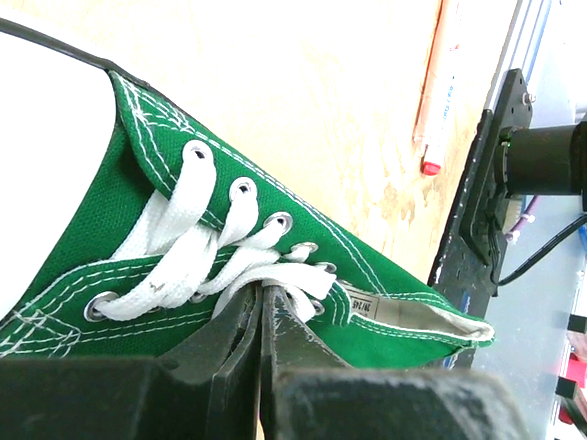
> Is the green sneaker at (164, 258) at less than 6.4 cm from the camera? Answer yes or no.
No
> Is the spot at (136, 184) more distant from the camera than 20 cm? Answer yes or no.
No
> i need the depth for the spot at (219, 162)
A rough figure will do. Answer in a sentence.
It's about 11 cm away.
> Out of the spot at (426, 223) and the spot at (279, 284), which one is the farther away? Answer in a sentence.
That's the spot at (426, 223).
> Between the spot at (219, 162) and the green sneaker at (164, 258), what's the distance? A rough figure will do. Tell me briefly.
Around 3 cm.
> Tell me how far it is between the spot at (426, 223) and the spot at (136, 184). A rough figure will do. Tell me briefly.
Somewhere around 25 cm.
